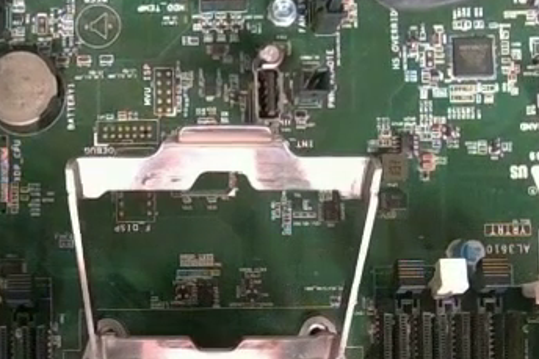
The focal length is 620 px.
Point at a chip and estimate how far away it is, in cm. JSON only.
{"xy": [472, 54], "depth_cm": 16.8}
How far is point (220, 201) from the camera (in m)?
0.17
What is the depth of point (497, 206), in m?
0.17
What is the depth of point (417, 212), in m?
0.17
